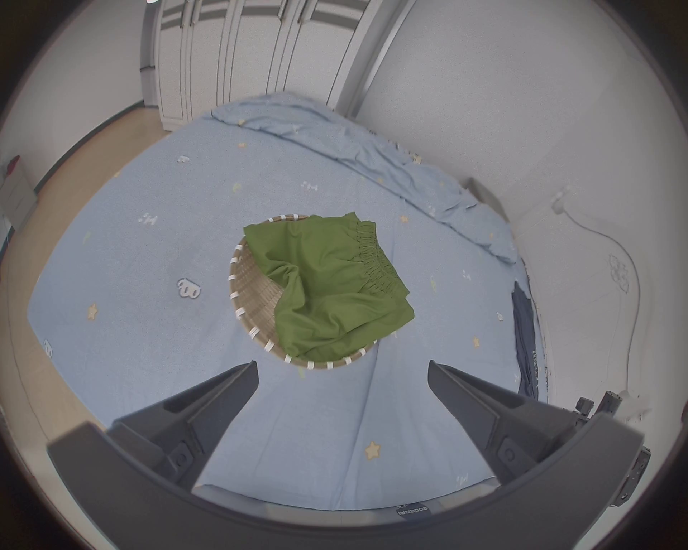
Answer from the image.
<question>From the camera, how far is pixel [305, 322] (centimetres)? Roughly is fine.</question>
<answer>Roughly 25 cm from the viewpoint.</answer>
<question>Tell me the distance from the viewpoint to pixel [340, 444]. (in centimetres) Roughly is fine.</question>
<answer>About 25 cm.</answer>
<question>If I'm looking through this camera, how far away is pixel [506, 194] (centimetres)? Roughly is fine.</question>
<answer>Somewhere near 133 cm.</answer>
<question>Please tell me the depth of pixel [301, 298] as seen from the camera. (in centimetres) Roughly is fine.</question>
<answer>Approximately 27 cm.</answer>
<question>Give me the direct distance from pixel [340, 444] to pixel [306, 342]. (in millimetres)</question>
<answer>They're about 207 mm apart.</answer>
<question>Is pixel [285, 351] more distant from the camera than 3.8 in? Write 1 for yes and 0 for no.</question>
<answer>1</answer>
